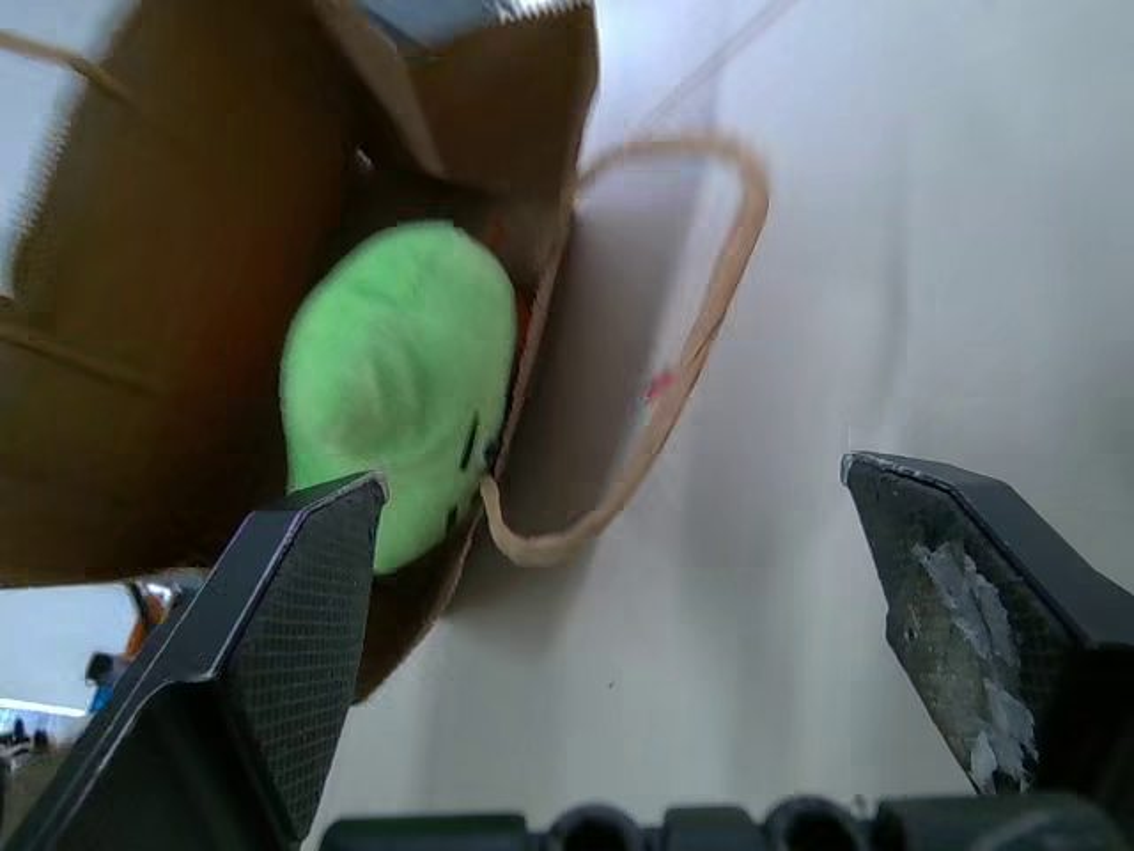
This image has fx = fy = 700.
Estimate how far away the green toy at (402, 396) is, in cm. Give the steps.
True span ≈ 6.2 cm
Edges: (282, 376), (504, 413)
Span in pixels = √((504 − 282)² + (413 − 376)²) = 225 px
Depth = focal length × true span / span in pixels = 700 × 6.2 / 225 = 19.3 cm
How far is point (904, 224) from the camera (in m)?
0.150
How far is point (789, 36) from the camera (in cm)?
20.6
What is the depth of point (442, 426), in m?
0.192
